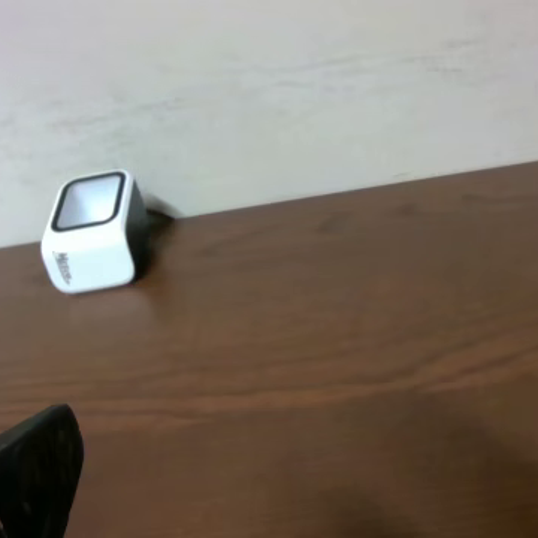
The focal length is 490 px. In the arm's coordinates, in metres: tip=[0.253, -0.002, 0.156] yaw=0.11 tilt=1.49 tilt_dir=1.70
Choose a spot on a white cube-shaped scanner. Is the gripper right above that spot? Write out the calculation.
White cube-shaped scanner: pixel (94, 247)
Going straight down, the gripper lands: below the image
Gap right in the image ~ -0.235 m
Gap up in the image ~ 0.348 m
Image right, in the arm's axes = (cos(yaw), sin(yaw)) = (cos(0.11), sin(0.11)) = (0.994, 0.110)
Image up, in the arm's axes = (-sin(yaw), cos(yaw)) = (-0.110, 0.994)
Move = gap right * image right + gap up * image up = -0.235 * (0.994, 0.110) + 0.348 * (-0.110, 0.994) = (-0.272, 0.320) m
Goal = tip + move = (0.253, -0.002) + (-0.272, 0.320) = (-0.019, 0.318) m
Distance to move = sqrt((-0.272)**2 + 0.320**2) = 0.420 m
Lined up (within 0.02 m)? 0.420 >= 0.02, so no
